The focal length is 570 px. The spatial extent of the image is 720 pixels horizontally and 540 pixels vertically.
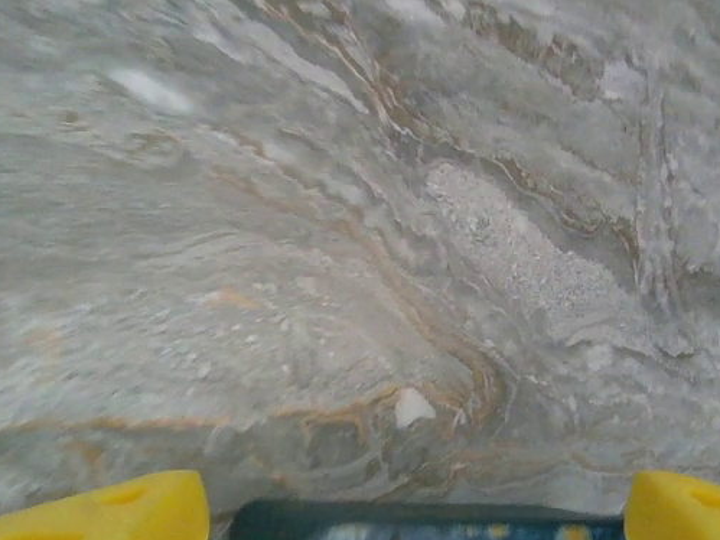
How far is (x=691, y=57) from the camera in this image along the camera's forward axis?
45.1cm

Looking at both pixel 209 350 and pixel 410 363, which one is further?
pixel 410 363

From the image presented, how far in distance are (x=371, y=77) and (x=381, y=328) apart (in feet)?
0.43

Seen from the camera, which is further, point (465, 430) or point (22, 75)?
point (465, 430)

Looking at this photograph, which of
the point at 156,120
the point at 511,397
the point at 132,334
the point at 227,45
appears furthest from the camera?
the point at 511,397

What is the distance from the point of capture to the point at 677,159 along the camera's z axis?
0.41 meters

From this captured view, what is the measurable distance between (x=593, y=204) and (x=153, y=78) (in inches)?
10.32

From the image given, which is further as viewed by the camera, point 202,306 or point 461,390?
point 461,390

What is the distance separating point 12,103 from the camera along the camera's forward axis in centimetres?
22.2

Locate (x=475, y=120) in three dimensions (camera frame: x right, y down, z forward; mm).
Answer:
(67, -86, 324)

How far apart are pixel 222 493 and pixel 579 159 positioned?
0.938 ft

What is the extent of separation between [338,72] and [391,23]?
0.168ft

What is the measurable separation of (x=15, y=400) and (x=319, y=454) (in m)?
0.11

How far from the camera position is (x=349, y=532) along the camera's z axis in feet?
0.53

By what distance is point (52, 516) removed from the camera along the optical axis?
76mm

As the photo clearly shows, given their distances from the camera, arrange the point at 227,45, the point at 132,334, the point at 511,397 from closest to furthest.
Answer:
the point at 132,334 < the point at 227,45 < the point at 511,397

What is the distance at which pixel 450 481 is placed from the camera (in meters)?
0.26

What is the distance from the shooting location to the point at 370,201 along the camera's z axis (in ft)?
0.92

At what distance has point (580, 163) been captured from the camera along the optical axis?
14.08 inches

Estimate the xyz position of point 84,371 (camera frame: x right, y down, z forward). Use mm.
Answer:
(-99, 37, 211)

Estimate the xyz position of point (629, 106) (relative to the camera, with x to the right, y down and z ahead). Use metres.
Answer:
(0.195, -0.118, 0.396)

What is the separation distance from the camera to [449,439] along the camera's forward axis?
26.9 centimetres

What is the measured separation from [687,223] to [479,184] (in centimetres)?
19.1
